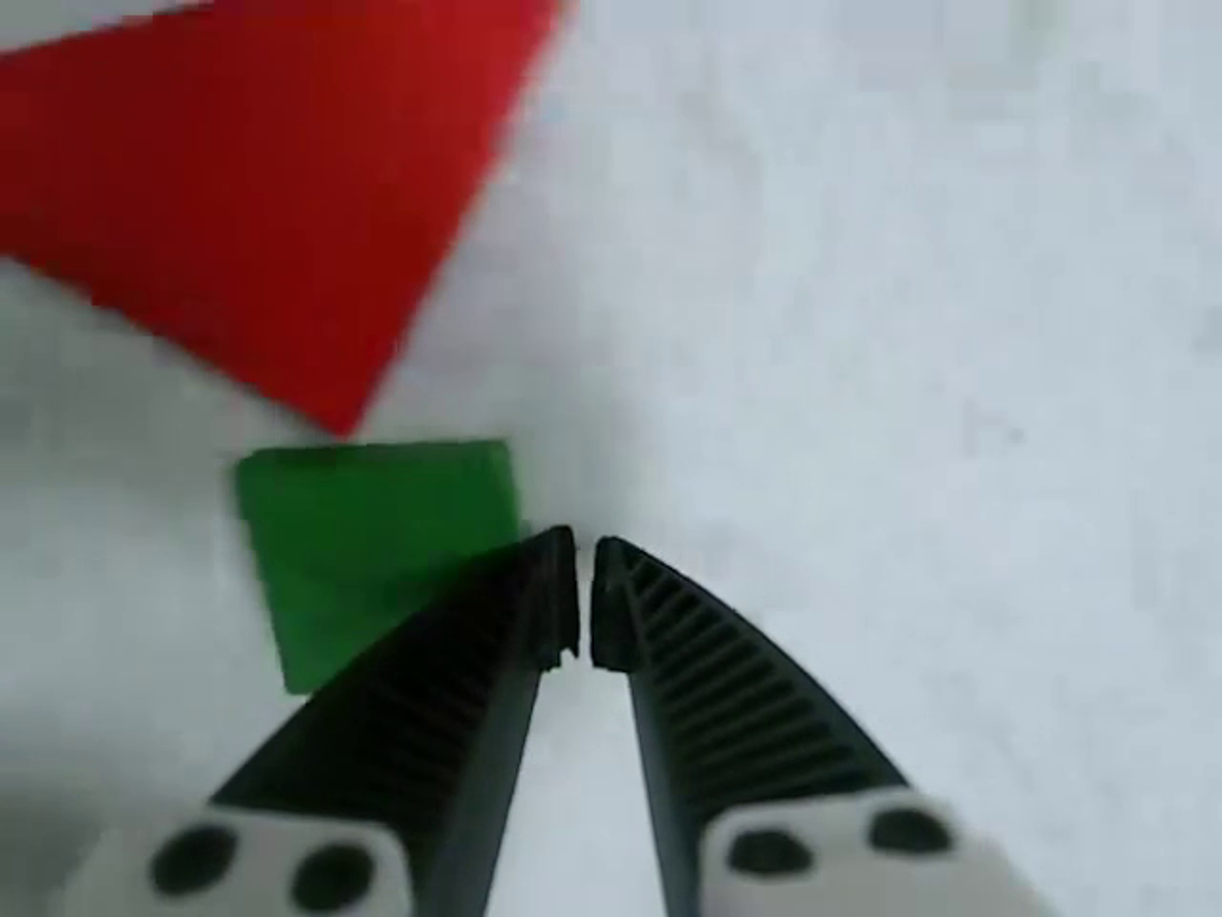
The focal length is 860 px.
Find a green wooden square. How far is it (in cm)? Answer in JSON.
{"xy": [373, 545], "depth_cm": 11.6}
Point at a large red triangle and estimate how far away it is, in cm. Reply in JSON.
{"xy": [270, 182], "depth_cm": 10.2}
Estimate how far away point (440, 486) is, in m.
0.113
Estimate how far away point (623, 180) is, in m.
0.108
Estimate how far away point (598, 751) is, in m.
0.138
